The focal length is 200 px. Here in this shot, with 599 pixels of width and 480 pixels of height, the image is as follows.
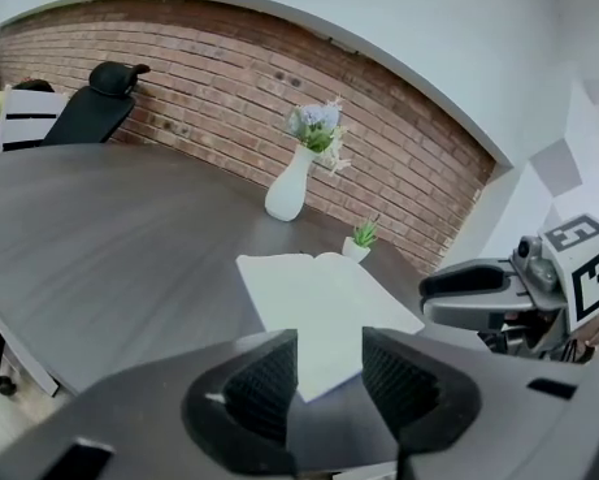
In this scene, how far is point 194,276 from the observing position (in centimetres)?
23.0

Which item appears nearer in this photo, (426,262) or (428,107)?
(428,107)

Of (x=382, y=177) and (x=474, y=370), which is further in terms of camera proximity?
(x=382, y=177)

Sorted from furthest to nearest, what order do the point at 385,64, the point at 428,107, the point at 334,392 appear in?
the point at 428,107 → the point at 385,64 → the point at 334,392

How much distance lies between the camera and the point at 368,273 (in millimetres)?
427

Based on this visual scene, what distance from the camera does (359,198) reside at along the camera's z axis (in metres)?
0.831

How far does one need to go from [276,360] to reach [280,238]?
0.355 m

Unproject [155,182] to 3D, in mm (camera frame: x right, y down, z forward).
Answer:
(-337, -128, 405)

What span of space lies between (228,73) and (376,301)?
971 mm

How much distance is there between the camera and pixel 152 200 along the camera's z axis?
335 mm

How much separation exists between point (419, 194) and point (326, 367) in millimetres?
898

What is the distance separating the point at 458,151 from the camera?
71.6 centimetres

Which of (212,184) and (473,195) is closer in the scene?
(212,184)

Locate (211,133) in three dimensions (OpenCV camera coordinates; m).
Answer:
(-0.383, -0.443, 0.750)

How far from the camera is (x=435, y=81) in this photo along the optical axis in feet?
1.668

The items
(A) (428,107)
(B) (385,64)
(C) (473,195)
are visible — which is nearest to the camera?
(B) (385,64)

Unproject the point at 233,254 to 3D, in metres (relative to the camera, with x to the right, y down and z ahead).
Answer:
(-0.104, 0.022, 0.306)

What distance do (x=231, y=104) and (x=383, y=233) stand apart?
0.888m

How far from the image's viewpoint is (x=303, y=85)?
0.670m

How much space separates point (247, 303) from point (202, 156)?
0.791m

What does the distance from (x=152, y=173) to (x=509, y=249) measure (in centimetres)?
150.2

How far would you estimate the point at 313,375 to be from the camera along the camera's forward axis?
0.167m

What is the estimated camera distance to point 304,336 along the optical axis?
0.682 ft
